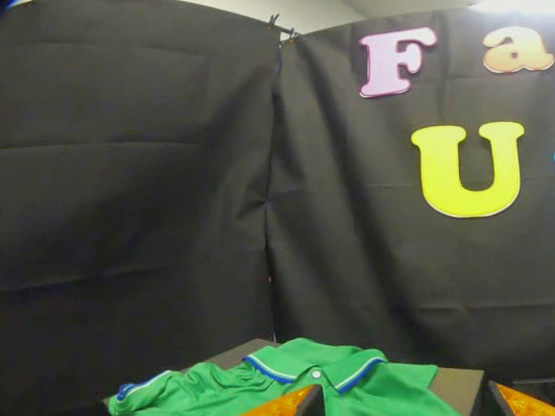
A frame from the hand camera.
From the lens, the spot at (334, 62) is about 115.4 centimeters away.
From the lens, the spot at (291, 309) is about 103.8 centimeters away.
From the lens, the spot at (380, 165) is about 99.6 centimeters away.
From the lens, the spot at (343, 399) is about 26.8 centimeters away.
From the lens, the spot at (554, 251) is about 64.9 centimeters away.
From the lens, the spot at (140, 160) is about 87.2 centimeters away.
